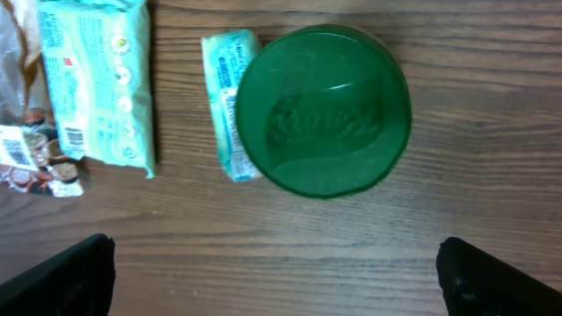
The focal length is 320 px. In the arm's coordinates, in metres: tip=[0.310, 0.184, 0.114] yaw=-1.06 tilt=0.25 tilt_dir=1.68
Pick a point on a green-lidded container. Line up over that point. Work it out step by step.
Green-lidded container: at (323, 102)
Going straight down, the gripper lands at: (305, 194)
Offset right in the image ≈ 0.005 m
Offset up in the image ≈ 0.037 m
Image right, in the arm's axes = (cos(yaw), sin(yaw)) = (cos(-1.06), sin(-1.06)) = (0.489, -0.872)
Image up, in the arm's axes = (-sin(yaw), cos(yaw)) = (0.872, 0.489)
Move = offset right × image right + offset up × image up = 0.005 × (0.489, -0.872) + 0.037 × (0.872, 0.489) = (0.035, 0.014) m
Target = tip + move = (0.310, 0.184) + (0.035, 0.014) = (0.345, 0.198) m
Distance to move = √(0.035² + 0.014²) = 0.038 m
Lined up before the move (within 0.02 m)? 0.038 ≥ 0.02, so no
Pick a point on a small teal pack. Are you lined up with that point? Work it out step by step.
Small teal pack: at (230, 48)
Going straight down, the gripper lands at: (305, 194)
Offset right in the image ≈ -0.044 m
Offset up in the image ≈ 0.053 m
Image right, in the arm's axes = (cos(yaw), sin(yaw)) = (cos(-1.06), sin(-1.06)) = (0.489, -0.872)
Image up, in the arm's axes = (-sin(yaw), cos(yaw)) = (0.872, 0.489)
Move = offset right × image right + offset up × image up = -0.044 × (0.489, -0.872) + 0.053 × (0.872, 0.489) = (0.025, 0.064) m
Target = tip + move = (0.310, 0.184) + (0.025, 0.064) = (0.335, 0.248) m
Distance to move = √(0.025² + 0.064²) = 0.069 m
Lined up (within 0.02 m)? 0.069 ≥ 0.02, so no
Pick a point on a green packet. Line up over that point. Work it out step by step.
Green packet: at (95, 27)
Going straight down, the gripper lands at: (305, 194)
Offset right in the image ≈ -0.142 m
Offset up in the image ≈ 0.061 m
Image right, in the arm's axes = (cos(yaw), sin(yaw)) = (cos(-1.06), sin(-1.06)) = (0.489, -0.872)
Image up, in the arm's axes = (-sin(yaw), cos(yaw)) = (0.872, 0.489)
Move = offset right × image right + offset up × image up = -0.142 × (0.489, -0.872) + 0.061 × (0.872, 0.489) = (-0.016, 0.154) m
Target = tip + move = (0.310, 0.184) + (-0.016, 0.154) = (0.294, 0.338) m
Distance to move = √((-0.016)² + 0.154²) = 0.155 m
Lined up before the move (within 0.02 m)? 0.155 ≥ 0.02, so no
